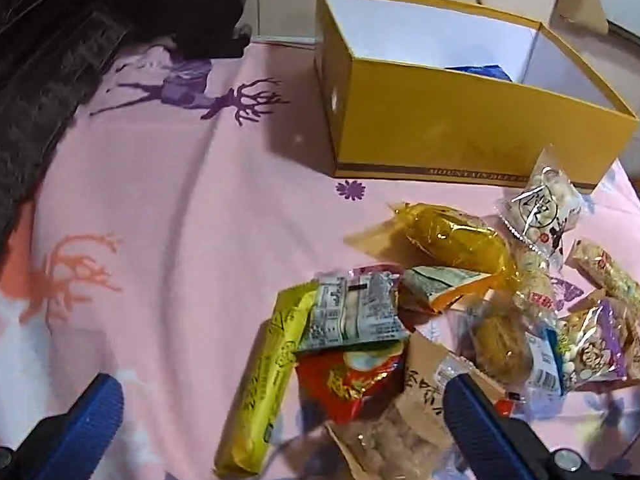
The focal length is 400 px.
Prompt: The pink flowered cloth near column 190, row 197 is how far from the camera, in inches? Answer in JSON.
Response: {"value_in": 13.2}

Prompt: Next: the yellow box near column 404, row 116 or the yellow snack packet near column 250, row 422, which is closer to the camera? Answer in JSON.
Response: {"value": "yellow snack packet"}

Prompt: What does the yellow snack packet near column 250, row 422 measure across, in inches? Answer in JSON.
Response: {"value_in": 1.0}

